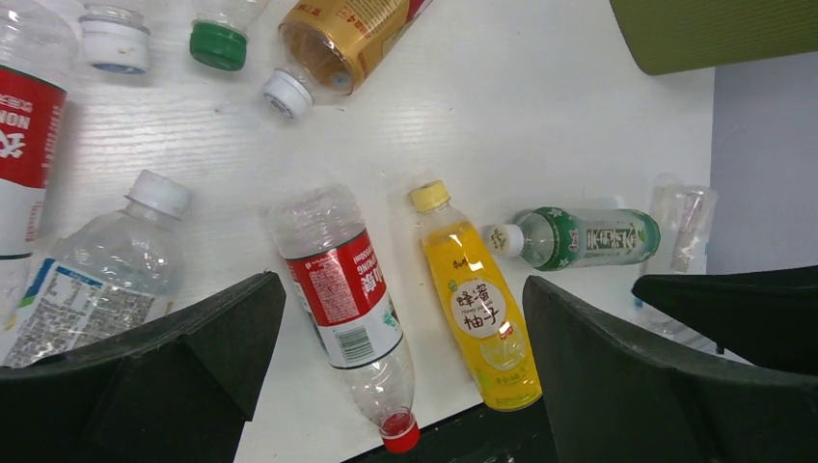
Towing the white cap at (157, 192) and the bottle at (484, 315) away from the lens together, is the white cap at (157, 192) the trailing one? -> yes
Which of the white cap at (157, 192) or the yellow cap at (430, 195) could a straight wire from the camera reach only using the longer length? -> the yellow cap
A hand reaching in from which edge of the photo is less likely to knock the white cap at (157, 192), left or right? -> right
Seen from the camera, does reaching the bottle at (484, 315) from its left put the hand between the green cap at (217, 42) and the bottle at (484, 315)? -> yes
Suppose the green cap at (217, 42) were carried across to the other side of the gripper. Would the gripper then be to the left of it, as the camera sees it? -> yes
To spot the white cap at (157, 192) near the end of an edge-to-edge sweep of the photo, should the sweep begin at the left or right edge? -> right
